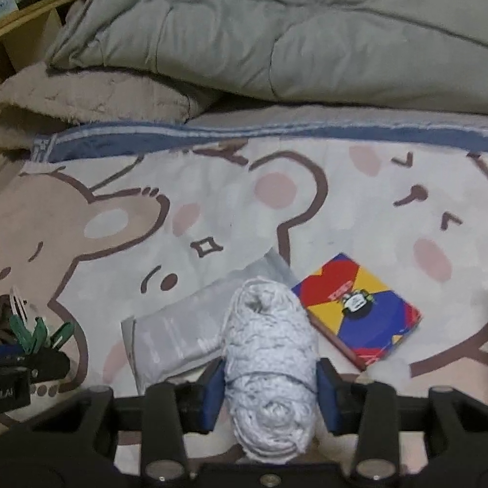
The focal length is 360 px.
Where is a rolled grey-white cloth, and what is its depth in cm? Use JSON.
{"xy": [268, 368], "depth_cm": 12.0}
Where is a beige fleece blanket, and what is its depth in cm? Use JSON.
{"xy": [86, 97], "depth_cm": 48.6}
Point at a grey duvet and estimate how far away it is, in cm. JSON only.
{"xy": [363, 39], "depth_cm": 46.3}
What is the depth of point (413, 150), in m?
0.355
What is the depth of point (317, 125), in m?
0.476
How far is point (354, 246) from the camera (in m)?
0.319
